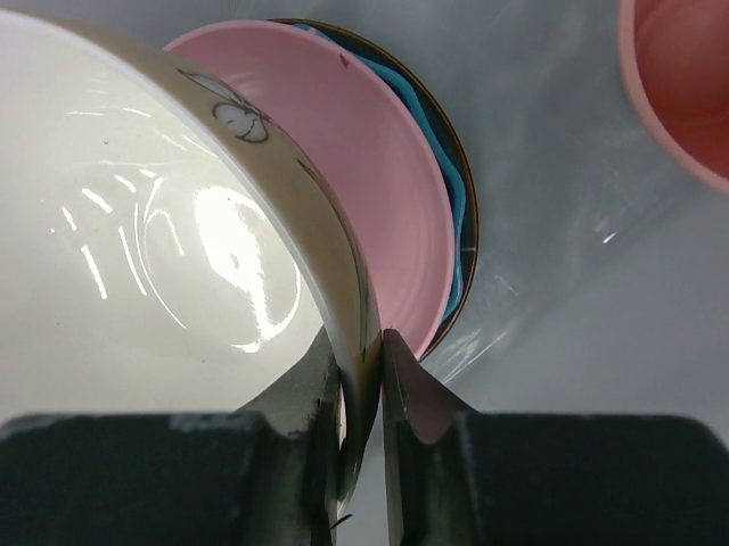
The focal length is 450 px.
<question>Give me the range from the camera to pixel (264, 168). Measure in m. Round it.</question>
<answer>0.09 m</answer>
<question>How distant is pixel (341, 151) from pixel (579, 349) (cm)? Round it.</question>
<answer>17 cm</answer>
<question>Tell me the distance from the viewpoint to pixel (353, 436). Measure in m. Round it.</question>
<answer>0.11 m</answer>
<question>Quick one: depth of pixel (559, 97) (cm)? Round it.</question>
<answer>21 cm</answer>
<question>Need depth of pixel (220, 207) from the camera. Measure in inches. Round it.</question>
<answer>6 in</answer>
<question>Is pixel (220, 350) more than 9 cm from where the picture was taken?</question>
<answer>Yes</answer>
